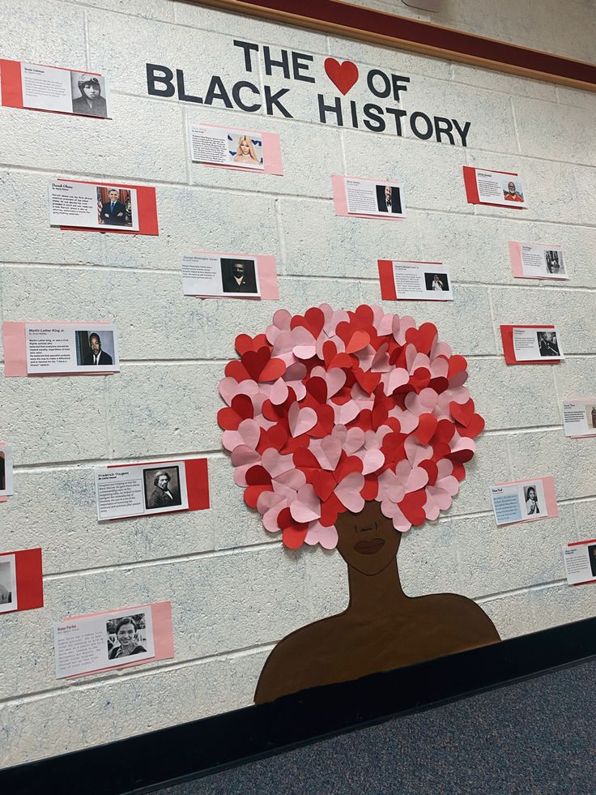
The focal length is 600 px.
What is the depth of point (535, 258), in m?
1.955
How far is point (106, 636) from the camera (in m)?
1.332
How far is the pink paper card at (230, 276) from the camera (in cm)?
154.7
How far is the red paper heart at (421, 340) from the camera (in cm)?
172.3
